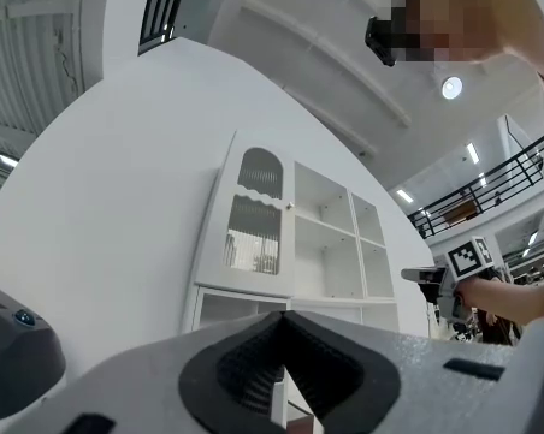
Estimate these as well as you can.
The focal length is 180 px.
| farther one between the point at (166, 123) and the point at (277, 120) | The point at (277, 120) |
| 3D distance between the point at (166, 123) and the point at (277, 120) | 0.91 metres |
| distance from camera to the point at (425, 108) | 4.01 metres |
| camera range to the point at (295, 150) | 1.38 metres |
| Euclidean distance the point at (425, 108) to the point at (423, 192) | 3.12 metres |
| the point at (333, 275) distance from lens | 0.90 metres |
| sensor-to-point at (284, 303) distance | 0.54 metres |
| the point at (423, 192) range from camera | 5.67 metres |
